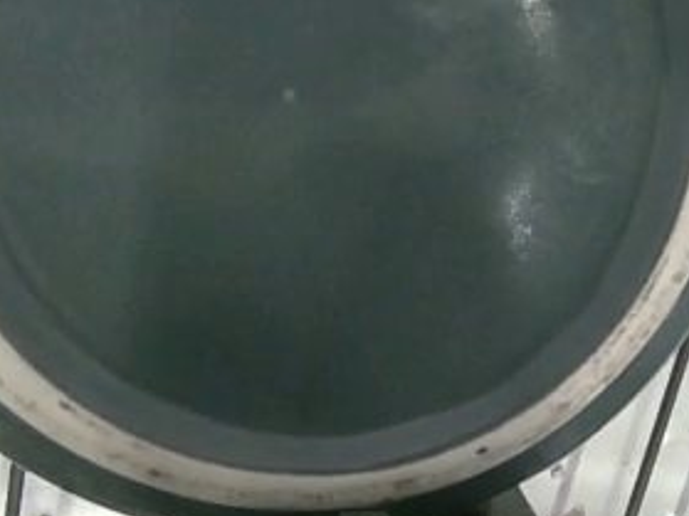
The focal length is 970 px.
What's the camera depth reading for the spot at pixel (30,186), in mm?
99 mm
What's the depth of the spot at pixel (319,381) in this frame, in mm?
105 mm
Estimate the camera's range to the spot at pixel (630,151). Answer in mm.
105 mm
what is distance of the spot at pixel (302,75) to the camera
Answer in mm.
99 mm
